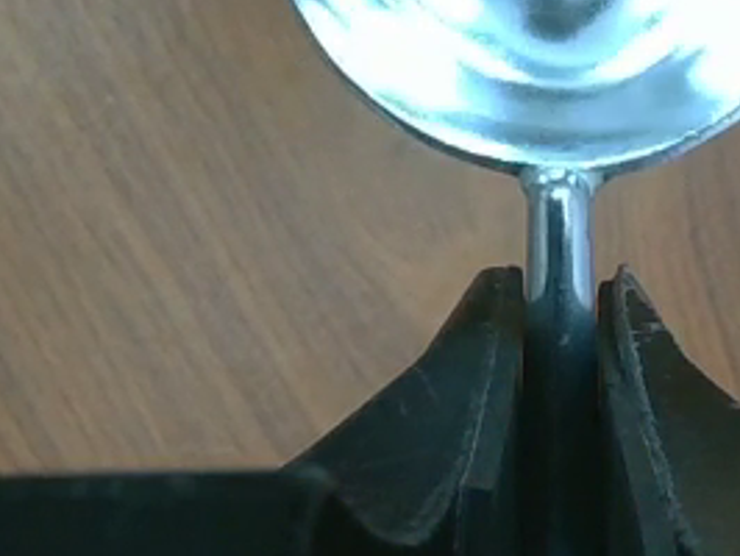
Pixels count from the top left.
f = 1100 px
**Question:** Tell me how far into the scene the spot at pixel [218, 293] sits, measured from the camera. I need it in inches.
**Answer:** About 11 in from the camera.

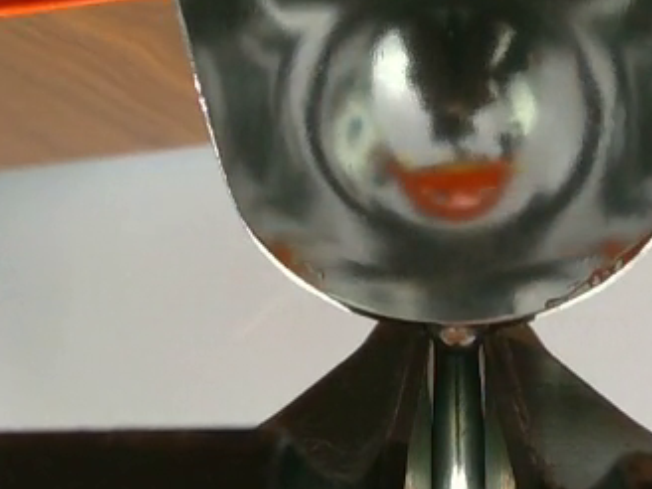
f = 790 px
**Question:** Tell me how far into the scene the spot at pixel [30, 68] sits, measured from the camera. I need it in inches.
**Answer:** About 13 in from the camera.

